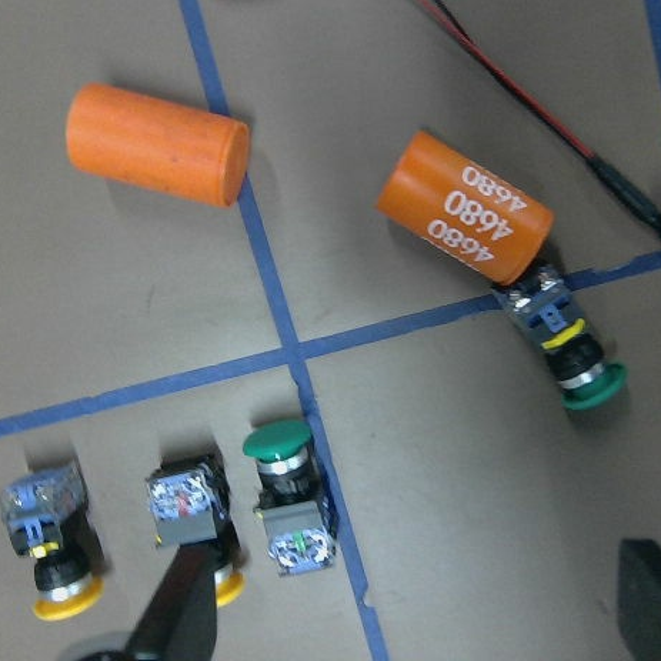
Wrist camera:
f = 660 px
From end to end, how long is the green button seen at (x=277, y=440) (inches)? 1.5
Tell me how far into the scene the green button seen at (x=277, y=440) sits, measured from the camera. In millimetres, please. 359
